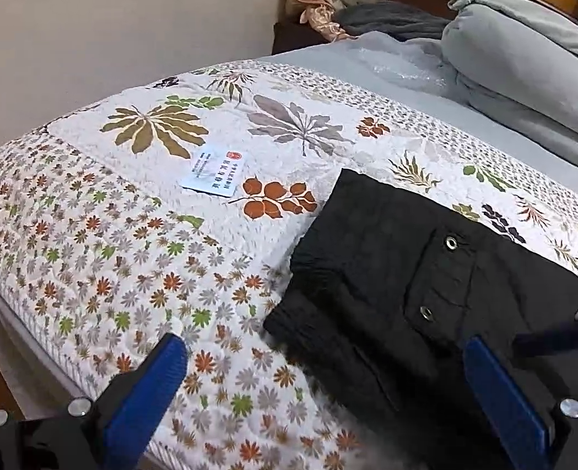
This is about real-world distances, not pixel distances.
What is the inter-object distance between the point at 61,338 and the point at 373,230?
0.841ft

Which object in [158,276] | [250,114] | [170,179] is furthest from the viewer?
[250,114]

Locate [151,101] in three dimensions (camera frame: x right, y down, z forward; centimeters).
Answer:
(-19.9, -18.9, 42.9)

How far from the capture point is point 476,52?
742 mm

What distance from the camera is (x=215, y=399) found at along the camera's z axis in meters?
0.18

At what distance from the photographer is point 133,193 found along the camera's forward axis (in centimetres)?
28.5

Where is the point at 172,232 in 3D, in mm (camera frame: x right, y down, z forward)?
(-94, -3, 262)

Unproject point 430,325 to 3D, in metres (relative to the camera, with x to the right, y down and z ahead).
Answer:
(0.090, 0.059, 0.199)

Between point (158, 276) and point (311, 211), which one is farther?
point (311, 211)

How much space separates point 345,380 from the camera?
0.19m

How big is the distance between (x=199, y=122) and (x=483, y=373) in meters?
0.42

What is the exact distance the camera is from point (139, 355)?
19.7 centimetres

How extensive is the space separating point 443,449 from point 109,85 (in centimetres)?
126.3

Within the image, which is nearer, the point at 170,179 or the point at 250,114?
the point at 170,179

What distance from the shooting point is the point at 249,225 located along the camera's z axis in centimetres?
28.8

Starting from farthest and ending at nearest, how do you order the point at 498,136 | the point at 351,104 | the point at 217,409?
the point at 498,136, the point at 351,104, the point at 217,409

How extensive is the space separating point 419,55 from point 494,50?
1.011 ft

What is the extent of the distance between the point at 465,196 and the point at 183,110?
417 mm

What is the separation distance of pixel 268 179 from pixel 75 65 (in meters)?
0.92

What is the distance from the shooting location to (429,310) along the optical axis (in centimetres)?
20.7

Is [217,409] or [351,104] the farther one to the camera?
[351,104]

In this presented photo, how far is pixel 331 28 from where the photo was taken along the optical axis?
149.5 cm

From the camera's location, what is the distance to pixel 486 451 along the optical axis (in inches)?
6.04
